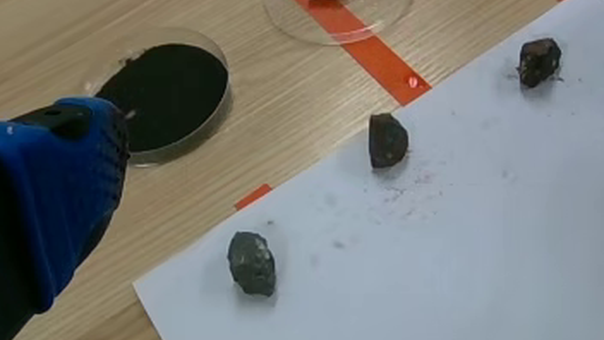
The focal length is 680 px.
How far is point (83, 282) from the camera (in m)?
0.32
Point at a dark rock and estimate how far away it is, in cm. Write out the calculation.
Position in the image: (249, 253)
Edge pixels: (252, 234), (252, 294)
Span in the image = 294 - 234 = 60 px
Physical span: about 2.6 cm
Distance from the camera = focal length * physical span / span in the image = 680 * 2.6 / 60 = 29.5 cm
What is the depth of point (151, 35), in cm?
41.3
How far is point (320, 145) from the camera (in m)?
0.35
